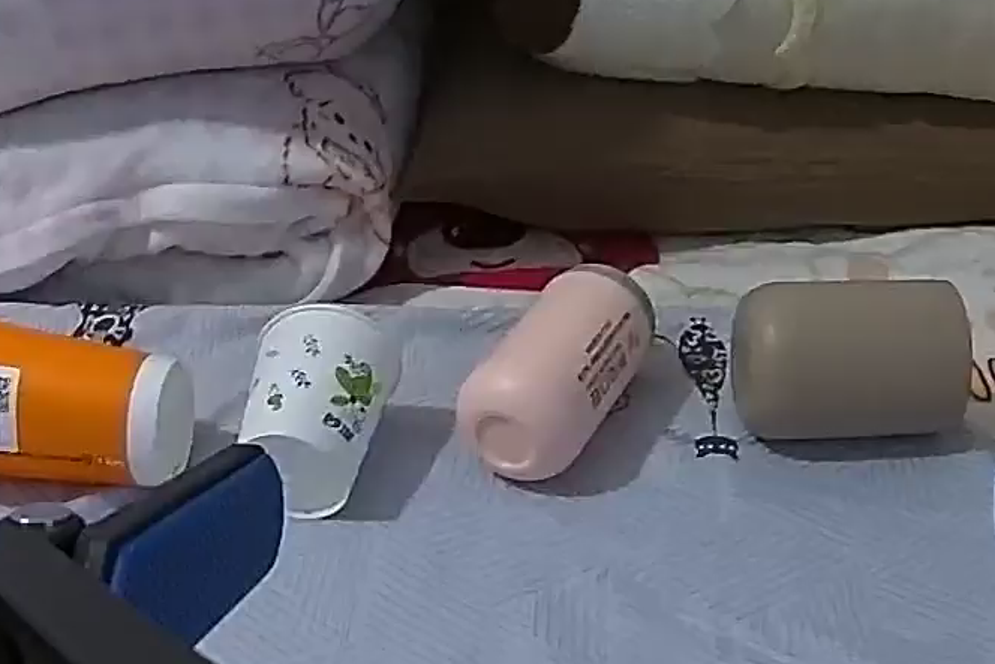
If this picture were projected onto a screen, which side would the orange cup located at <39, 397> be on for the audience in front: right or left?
left

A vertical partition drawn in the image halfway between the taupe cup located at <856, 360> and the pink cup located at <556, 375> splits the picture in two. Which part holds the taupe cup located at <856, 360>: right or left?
right

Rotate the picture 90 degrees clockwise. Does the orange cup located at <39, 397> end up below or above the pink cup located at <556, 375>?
above

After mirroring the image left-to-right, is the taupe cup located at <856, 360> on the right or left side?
left

